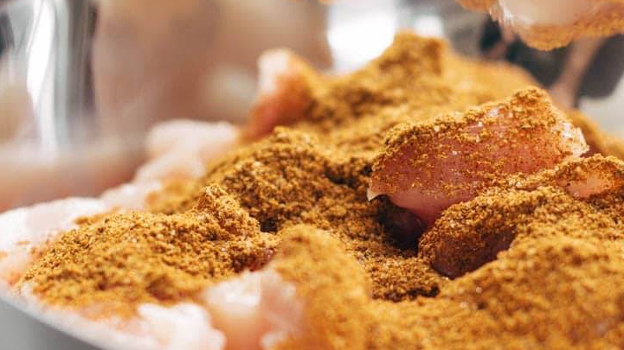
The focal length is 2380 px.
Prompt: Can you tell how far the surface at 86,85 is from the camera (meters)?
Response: It's roughly 0.566 m from the lens.

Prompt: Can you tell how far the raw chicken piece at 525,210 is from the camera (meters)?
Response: It's roughly 0.462 m from the lens.

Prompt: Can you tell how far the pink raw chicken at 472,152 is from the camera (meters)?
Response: It's roughly 0.487 m from the lens.

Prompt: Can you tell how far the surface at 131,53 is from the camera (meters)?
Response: It's roughly 0.575 m from the lens.

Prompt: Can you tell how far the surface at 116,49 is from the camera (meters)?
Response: It's roughly 0.570 m from the lens.

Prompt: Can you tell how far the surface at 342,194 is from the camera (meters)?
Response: It's roughly 0.500 m from the lens.

